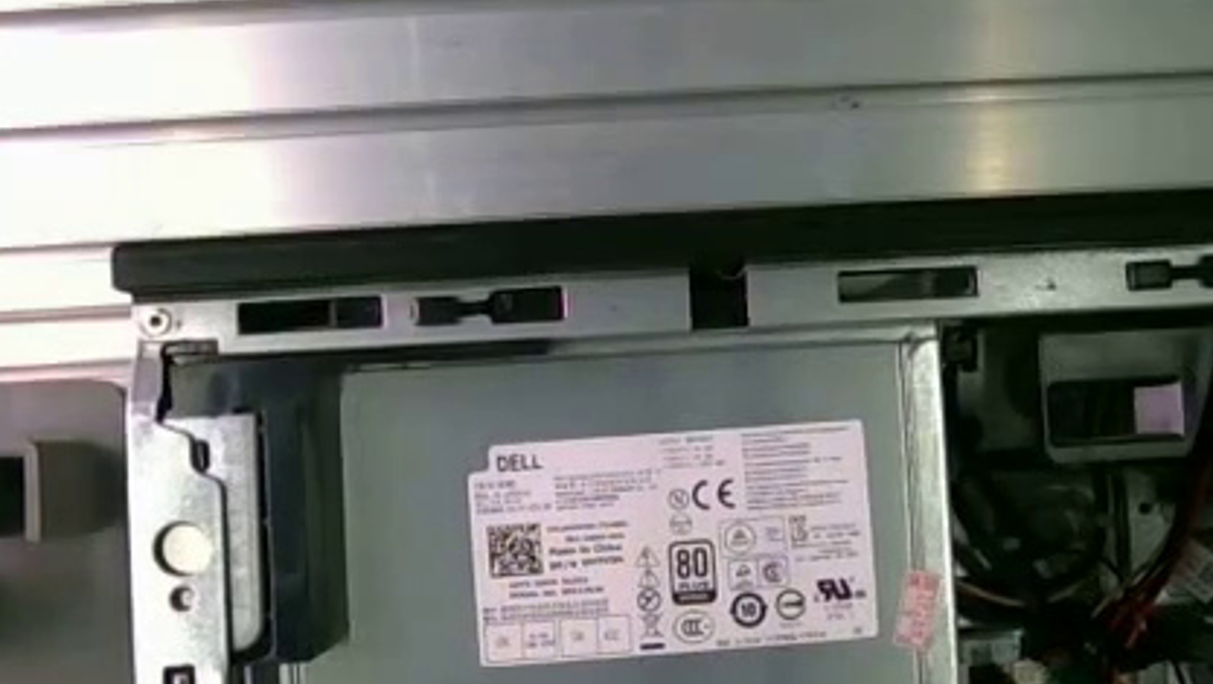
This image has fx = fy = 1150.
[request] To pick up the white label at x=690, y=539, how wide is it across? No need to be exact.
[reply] 4 cm
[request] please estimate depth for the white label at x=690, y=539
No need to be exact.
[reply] 22 cm
